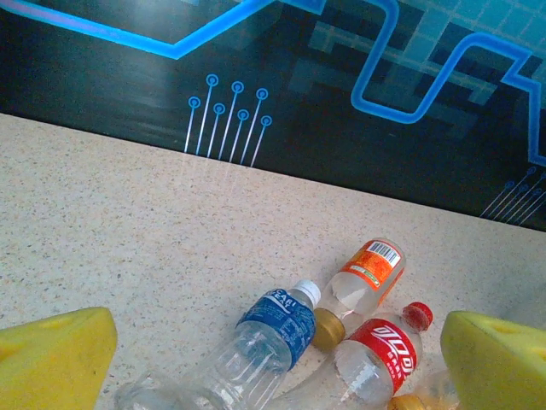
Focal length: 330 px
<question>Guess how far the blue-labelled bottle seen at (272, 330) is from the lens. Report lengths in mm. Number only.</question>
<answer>273</answer>
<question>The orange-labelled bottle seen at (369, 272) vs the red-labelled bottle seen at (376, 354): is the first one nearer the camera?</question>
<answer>no</answer>
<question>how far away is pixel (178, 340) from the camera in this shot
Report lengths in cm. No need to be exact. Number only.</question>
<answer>30</answer>
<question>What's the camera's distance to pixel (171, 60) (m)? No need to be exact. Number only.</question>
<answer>0.44</answer>
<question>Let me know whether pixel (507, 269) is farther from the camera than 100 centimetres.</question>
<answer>no</answer>
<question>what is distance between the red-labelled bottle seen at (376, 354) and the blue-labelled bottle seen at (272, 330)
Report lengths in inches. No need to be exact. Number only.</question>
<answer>4</answer>
